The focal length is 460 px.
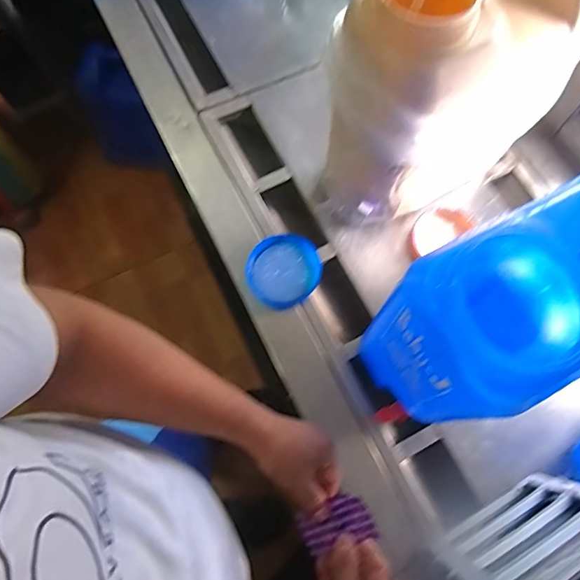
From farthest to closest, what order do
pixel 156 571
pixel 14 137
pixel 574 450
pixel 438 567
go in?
pixel 14 137 > pixel 574 450 > pixel 438 567 > pixel 156 571

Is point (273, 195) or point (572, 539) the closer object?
point (572, 539)

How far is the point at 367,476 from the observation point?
29.87 inches

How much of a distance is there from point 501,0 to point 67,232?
56.98 inches

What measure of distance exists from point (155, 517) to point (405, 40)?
49.9cm

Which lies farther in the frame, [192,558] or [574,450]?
[574,450]

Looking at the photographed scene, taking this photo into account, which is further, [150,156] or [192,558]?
[150,156]

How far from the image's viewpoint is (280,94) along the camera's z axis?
3.110 feet

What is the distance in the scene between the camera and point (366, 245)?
2.794 ft

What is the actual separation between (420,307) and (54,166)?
1483 mm

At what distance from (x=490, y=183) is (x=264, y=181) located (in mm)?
458

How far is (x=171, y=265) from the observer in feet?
5.098

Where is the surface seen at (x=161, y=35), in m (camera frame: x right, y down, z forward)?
(-0.296, -0.588, 1.055)

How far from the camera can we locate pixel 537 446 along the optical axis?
2.435 feet

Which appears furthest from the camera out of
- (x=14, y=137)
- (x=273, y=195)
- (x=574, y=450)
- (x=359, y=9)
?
(x=14, y=137)

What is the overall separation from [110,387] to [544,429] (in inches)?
26.84

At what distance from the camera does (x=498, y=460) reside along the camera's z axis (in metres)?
0.736

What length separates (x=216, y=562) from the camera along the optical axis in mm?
391

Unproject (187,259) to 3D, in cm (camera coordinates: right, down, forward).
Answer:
(-33.7, -10.2, 154.6)

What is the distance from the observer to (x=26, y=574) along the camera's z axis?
217 mm

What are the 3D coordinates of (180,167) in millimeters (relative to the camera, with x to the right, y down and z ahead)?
(-216, -244, 919)

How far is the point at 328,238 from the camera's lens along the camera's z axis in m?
0.853

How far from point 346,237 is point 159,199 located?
919mm
